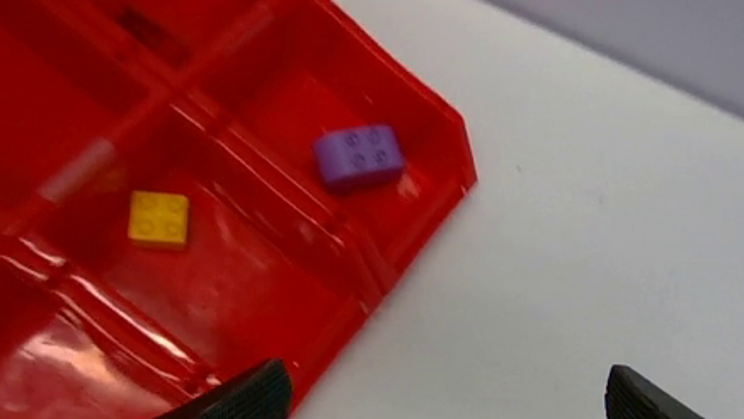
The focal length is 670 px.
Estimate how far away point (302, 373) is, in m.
0.415
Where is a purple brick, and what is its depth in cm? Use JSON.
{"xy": [360, 155], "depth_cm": 46.0}
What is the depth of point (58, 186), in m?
0.345
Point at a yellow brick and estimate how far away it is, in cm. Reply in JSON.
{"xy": [160, 218], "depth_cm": 42.1}
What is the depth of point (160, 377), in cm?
35.4
